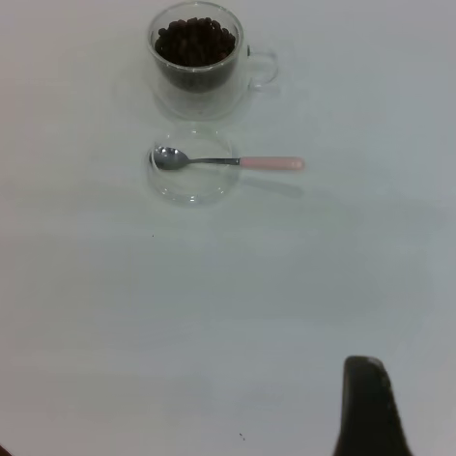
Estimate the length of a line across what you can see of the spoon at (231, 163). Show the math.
Physical size ≈ 14.1 cm
Edge pixels: (149, 156), (301, 169)
Size in the image = √((301 − 149)² + (169 − 156)²) = 153 px
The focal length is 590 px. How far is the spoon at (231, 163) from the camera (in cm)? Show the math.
Depth = focal length × physical size / size in the image = 590 × 14.1 / 153 = 54.4 cm
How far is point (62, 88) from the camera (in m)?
0.583
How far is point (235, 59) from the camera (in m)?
0.536
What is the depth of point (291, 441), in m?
0.434
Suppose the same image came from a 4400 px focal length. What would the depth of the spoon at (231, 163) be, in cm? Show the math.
Depth = focal length × physical size / size in the image = 4400 × 14.1 / 153 = 405.5 cm
